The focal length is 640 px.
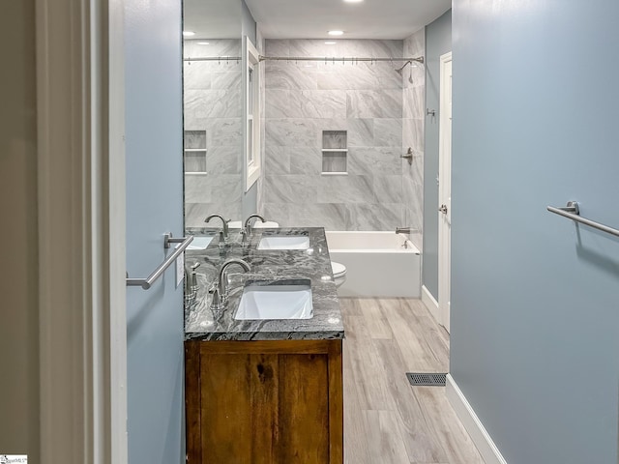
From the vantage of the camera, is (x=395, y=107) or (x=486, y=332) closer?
(x=486, y=332)

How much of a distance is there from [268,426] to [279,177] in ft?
14.4

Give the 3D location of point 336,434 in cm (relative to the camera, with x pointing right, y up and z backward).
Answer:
(9, -66, -209)

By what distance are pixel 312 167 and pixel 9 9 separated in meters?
5.49

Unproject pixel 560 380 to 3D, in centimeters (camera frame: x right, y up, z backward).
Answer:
(79, -46, -200)

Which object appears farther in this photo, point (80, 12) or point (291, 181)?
point (291, 181)

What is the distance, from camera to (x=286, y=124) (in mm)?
6246

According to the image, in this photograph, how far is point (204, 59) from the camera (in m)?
2.54

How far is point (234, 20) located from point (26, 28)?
9.39 feet

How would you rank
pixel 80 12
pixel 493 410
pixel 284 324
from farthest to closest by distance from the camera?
pixel 493 410 > pixel 284 324 > pixel 80 12

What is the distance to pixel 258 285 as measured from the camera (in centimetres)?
273

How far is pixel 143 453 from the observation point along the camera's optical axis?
4.82ft

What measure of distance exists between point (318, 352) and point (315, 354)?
0.04ft

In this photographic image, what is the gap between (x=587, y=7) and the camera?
176cm

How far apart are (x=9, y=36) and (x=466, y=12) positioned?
2.47 meters

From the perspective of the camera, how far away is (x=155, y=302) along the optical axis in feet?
5.19

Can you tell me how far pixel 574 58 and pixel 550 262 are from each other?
632 millimetres

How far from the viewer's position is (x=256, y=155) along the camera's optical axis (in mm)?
5332

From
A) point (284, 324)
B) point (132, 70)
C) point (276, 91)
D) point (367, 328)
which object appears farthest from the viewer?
point (276, 91)

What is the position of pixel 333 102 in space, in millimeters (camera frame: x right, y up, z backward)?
(231, 1260, -6234)

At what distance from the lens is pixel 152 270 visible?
1.52m

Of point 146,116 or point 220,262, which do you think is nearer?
point 146,116

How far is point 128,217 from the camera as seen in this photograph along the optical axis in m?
1.30
